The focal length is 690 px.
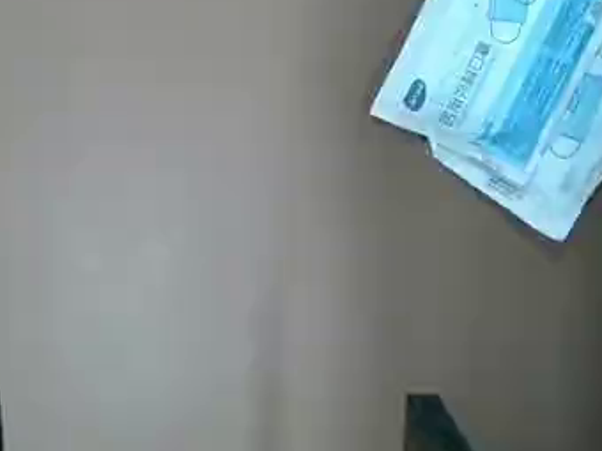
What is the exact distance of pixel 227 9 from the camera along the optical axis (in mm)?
584

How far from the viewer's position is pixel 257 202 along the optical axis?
2.011 feet

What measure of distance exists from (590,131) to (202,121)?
0.337m

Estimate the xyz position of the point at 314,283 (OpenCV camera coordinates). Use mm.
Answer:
(11, 52, 628)

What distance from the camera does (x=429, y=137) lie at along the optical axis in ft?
2.001

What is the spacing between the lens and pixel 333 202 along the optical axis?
24.30 inches

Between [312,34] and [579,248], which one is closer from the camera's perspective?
[312,34]

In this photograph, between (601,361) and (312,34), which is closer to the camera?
(312,34)

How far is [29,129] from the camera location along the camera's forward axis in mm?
590

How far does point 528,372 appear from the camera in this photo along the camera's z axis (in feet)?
2.148

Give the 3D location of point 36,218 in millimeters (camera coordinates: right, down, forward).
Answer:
(-238, -6, 603)

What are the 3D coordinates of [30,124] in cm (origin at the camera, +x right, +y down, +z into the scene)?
(-24.0, -8.9, 58.9)

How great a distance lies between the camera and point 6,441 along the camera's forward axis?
634 mm

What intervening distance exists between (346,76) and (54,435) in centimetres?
42.6

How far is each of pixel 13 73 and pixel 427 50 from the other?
1.193ft

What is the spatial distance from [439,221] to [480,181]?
0.165 feet

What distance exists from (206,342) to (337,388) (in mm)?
127

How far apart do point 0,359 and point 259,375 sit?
0.239 m

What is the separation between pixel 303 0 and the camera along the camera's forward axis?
58.7 cm

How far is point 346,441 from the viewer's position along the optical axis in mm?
654
